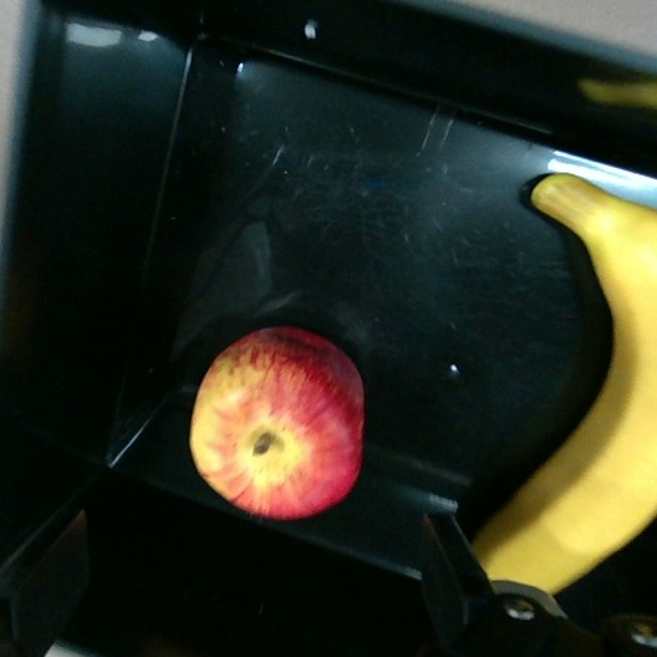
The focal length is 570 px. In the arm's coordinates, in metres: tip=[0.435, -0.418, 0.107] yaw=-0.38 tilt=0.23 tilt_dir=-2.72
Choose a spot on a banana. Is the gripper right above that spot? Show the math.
Banana: at (648, 379)
Spot straight below the gripper: (282, 465)
Offset right in the picture ~ 0.134 m
Offset up in the picture ~ 0.026 m
Picture right, in the arm's axes = (cos(yaw), sin(yaw)) = (cos(-0.38), sin(-0.38)) = (0.929, -0.371)
Picture up, in the arm's axes = (-sin(yaw), cos(yaw)) = (0.371, 0.929)
Move = offset right * picture right + offset up * picture up = 0.134 * (0.929, -0.371) + 0.026 * (0.371, 0.929) = (0.134, -0.026) m
Target = tip + move = (0.435, -0.418) + (0.134, -0.026) = (0.569, -0.444) m
Length of the move = sqrt(0.134**2 + (-0.026)**2) = 0.136 m
Lined up (within 0.02 m)? 0.136 >= 0.02, so no
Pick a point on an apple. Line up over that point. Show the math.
Apple: at (277, 423)
Spot straight below the gripper: (282, 465)
Offset right in the picture ~ -0.001 m
Offset up in the picture ~ 0.017 m
Picture right, in the arm's axes = (cos(yaw), sin(yaw)) = (cos(-0.38), sin(-0.38)) = (0.929, -0.371)
Picture up, in the arm's axes = (-sin(yaw), cos(yaw)) = (0.371, 0.929)
Move = offset right * picture right + offset up * picture up = -0.001 * (0.929, -0.371) + 0.017 * (0.371, 0.929) = (0.005, 0.016) m
Target = tip + move = (0.435, -0.418) + (0.005, 0.016) = (0.440, -0.402) m
Length of the move = sqrt(0.005**2 + 0.016**2) = 0.017 m
Lined up before the move (within 0.02 m)? 0.017 < 0.02, so yes
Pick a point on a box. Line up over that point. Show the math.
Box: at (111, 187)
Spot straight below the gripper: (282, 465)
Offset right in the picture ~ -0.067 m
Offset up in the picture ~ 0.100 m
Picture right, in the arm's axes = (cos(yaw), sin(yaw)) = (cos(-0.38), sin(-0.38)) = (0.929, -0.371)
Picture up, in the arm's axes = (-sin(yaw), cos(yaw)) = (0.371, 0.929)
Move = offset right * picture right + offset up * picture up = -0.067 * (0.929, -0.371) + 0.100 * (0.371, 0.929) = (-0.025, 0.118) m
Target = tip + move = (0.435, -0.418) + (-0.025, 0.118) = (0.410, -0.300) m
Length of the move = sqrt((-0.025)**2 + 0.118**2) = 0.121 m
Lined up before the move (within 0.02 m)? 0.121 >= 0.02, so no
